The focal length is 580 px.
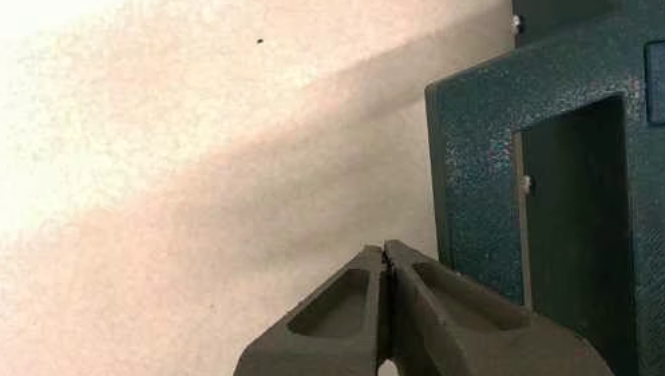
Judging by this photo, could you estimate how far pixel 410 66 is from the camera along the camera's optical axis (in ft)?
0.59

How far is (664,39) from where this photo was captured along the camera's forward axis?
0.11m

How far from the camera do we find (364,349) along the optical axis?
8.5cm

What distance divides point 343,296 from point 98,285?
12.1 cm

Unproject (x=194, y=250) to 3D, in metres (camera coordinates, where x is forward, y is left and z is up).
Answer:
(0.193, 0.045, -0.021)

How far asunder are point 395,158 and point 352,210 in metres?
0.02

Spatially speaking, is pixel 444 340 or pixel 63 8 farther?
pixel 63 8

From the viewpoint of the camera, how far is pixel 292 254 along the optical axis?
19.2cm

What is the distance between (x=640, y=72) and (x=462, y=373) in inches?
2.95

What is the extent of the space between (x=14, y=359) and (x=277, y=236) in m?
0.10

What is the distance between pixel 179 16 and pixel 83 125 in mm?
47

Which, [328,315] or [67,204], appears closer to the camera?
[328,315]

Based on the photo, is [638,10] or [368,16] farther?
[368,16]

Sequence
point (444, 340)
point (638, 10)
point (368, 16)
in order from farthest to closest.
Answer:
1. point (368, 16)
2. point (638, 10)
3. point (444, 340)

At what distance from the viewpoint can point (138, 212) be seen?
0.627 ft

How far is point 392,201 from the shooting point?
187 mm

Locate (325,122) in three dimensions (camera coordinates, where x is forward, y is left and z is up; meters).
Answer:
(0.183, 0.002, 0.021)

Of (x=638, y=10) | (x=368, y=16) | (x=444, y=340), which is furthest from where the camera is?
(x=368, y=16)

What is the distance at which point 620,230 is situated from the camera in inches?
4.93

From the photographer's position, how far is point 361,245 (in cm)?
19.0

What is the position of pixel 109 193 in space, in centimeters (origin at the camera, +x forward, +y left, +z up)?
(19.0, 7.2, -0.2)

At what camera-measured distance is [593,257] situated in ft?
0.45

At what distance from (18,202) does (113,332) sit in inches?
2.09
